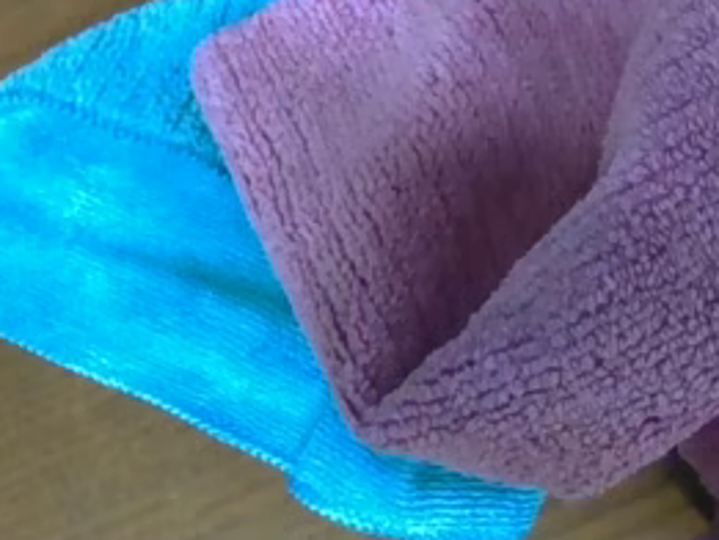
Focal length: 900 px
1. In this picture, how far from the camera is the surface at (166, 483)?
Roughly 0.227 meters.
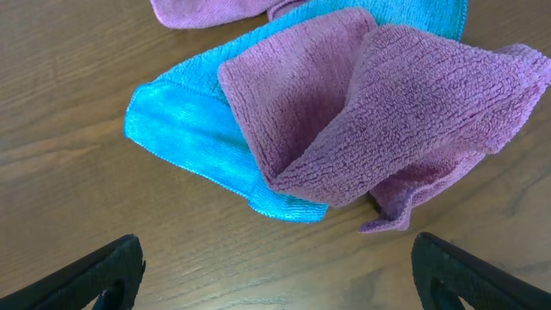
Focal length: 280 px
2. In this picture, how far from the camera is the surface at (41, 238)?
Roughly 0.243 meters.
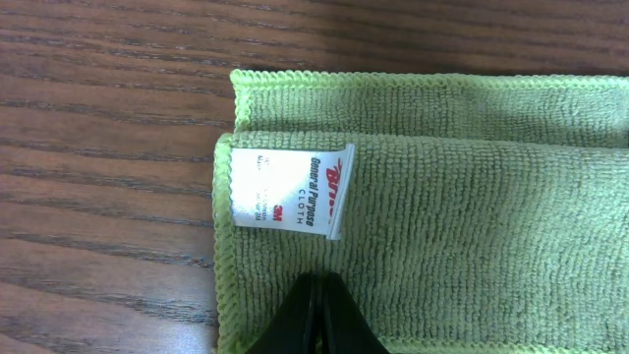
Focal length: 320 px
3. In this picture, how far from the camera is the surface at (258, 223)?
Roughly 0.087 meters.
